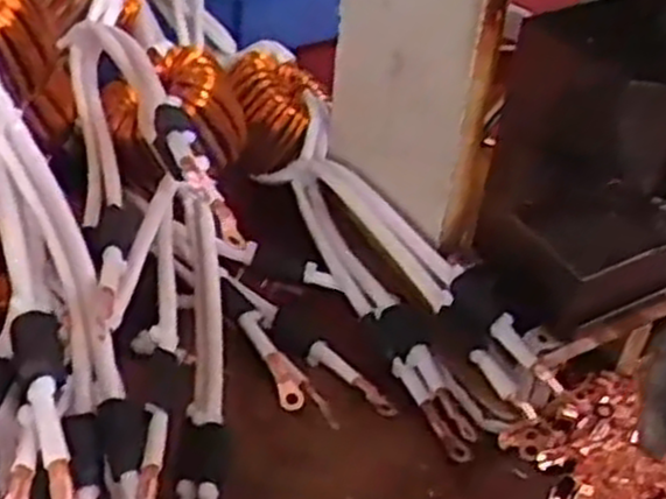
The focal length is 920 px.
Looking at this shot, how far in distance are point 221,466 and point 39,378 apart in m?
0.133

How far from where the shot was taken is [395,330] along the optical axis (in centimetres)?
49.9

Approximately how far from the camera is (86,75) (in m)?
0.537

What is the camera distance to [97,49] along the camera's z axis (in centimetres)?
53.6

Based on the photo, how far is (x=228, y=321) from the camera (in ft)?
1.608

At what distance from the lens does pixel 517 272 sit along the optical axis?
50.0 centimetres

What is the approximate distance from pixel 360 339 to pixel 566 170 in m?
0.147

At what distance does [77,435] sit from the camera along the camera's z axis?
38.9 centimetres

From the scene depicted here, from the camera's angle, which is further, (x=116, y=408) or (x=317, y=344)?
(x=317, y=344)

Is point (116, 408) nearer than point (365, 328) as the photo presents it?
Yes

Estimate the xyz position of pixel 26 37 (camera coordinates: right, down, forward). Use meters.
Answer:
(-0.144, -0.100, 0.434)

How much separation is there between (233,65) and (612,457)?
330 mm

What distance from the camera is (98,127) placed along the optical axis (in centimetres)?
51.4

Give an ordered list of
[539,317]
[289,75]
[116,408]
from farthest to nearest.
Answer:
[289,75] > [539,317] > [116,408]

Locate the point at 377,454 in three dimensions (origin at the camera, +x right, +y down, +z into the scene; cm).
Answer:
(2.3, 10.5, 47.4)

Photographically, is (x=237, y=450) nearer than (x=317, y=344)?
Yes

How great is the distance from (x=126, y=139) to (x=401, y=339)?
18.9cm

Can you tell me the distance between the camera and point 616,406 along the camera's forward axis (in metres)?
0.495

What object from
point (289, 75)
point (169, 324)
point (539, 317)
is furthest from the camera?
point (289, 75)

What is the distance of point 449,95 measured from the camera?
19.33 inches

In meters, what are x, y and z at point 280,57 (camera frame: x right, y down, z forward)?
(-0.034, -0.125, 0.602)

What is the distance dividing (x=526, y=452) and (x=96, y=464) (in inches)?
8.73

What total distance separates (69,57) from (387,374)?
0.263 m
